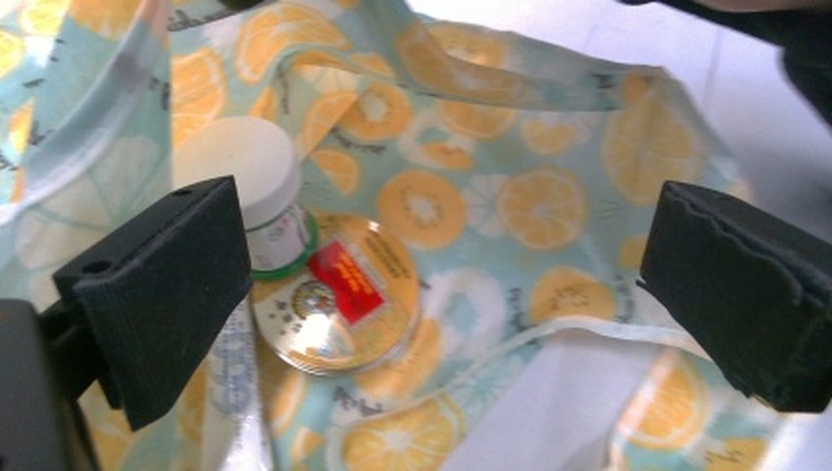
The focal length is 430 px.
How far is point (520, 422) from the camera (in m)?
0.187
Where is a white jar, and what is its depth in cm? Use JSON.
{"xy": [240, 148], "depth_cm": 14.3}
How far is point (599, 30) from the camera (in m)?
0.320
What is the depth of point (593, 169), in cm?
21.7
